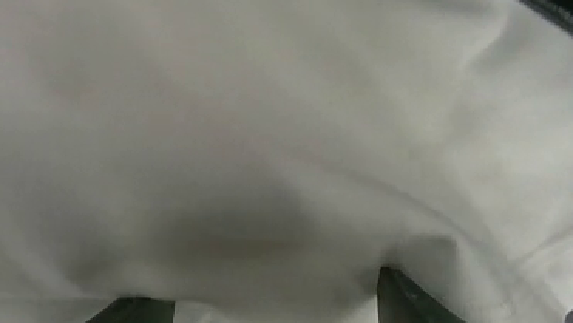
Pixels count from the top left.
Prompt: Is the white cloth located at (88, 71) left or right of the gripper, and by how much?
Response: left by 3.8 cm

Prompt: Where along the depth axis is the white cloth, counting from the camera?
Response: 12.6 cm

